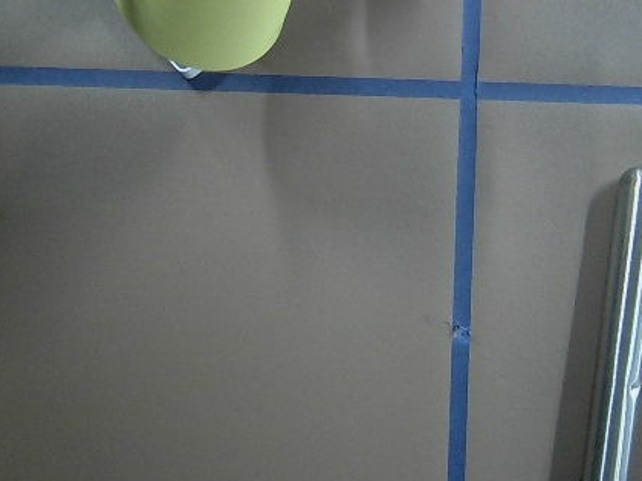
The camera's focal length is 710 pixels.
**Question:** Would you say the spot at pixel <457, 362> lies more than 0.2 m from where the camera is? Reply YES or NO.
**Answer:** YES

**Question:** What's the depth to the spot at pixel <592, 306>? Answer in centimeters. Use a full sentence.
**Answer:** From the lens, the spot at pixel <592, 306> is about 38.9 cm away.

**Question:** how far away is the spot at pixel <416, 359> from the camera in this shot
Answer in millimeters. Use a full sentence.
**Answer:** Measured from the camera, the spot at pixel <416, 359> is 388 mm away.

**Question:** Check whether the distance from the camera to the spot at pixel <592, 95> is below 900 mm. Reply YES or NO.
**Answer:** YES

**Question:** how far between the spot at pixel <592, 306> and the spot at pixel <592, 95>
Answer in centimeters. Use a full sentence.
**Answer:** The real-world distance between the spot at pixel <592, 306> and the spot at pixel <592, 95> is approximately 11.6 cm.

